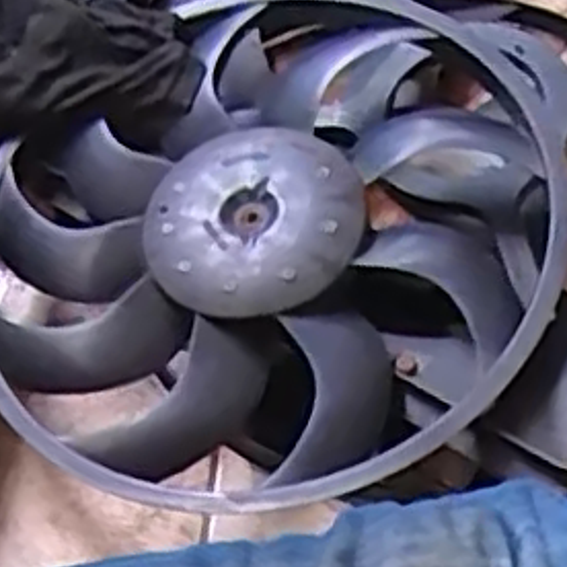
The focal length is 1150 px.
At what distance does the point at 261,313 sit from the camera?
71.7 cm

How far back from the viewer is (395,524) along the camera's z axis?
0.52m

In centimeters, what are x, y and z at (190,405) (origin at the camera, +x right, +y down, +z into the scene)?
(-5.8, 7.6, 71.0)

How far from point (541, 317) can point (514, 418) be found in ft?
0.20

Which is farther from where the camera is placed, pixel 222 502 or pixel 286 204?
pixel 286 204

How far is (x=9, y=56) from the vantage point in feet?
2.68

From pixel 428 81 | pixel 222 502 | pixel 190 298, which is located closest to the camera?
pixel 222 502

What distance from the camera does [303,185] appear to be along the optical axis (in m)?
0.75

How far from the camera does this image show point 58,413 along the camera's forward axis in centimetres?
75.6

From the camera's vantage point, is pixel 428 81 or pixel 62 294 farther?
pixel 428 81

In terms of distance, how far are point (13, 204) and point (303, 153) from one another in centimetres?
20.1

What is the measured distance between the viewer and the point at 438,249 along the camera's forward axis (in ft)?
2.45

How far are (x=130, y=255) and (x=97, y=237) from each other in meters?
0.03

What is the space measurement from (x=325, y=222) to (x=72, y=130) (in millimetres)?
200

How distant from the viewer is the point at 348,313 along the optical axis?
2.409 ft

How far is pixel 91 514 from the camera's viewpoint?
74.7cm

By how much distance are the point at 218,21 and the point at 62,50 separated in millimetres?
121

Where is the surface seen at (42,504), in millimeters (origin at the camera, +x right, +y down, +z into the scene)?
(-160, 146, 752)

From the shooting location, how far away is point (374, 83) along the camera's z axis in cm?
85.7

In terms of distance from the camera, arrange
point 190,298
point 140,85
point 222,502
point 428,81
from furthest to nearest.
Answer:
point 428,81
point 140,85
point 190,298
point 222,502

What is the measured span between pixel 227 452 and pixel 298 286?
0.13 meters

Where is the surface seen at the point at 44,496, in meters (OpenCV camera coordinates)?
(-0.159, 0.141, 0.753)
